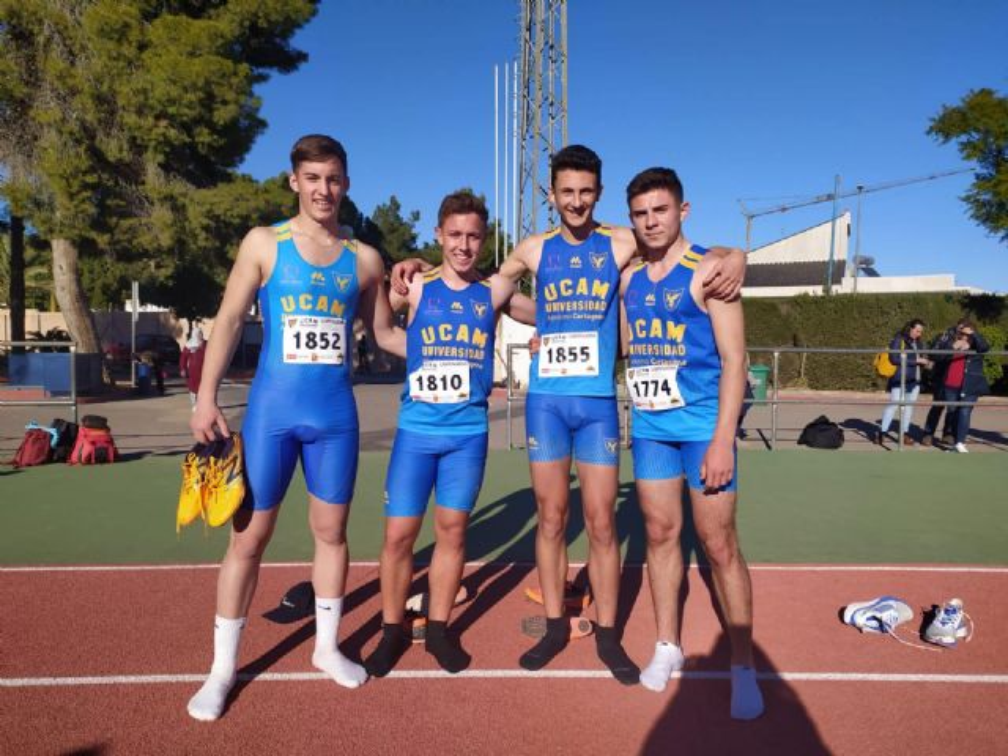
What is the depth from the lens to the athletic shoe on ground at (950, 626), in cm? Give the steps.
Edges: (951, 598), (951, 647)
True size across the line of sight ≈ 25.5 cm
Size in pixels = 647 - 598 = 49 px
Focal length ≈ 700 px
Distance from the camera = focal length * true size / size in pixels = 700 * 25.5 / 49 = 364.3 cm
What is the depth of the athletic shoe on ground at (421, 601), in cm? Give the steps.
Edges: (405, 609), (468, 591)
True size across the line of sight ≈ 38.7 cm
Size in pixels = sqrt((468 - 405)^2 + (609 - 591)^2) = 66 px
Distance from the camera = focal length * true size / size in pixels = 700 * 38.7 / 66 = 410.5 cm
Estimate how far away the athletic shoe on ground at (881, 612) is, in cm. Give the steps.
Edges: (843, 623), (912, 609)
True size across the line of sight ≈ 38.4 cm
Size in pixels = sqrt((912 - 843)^2 + (623 - 609)^2) = 70 px
Distance from the camera = focal length * true size / size in pixels = 700 * 38.4 / 70 = 384.0 cm
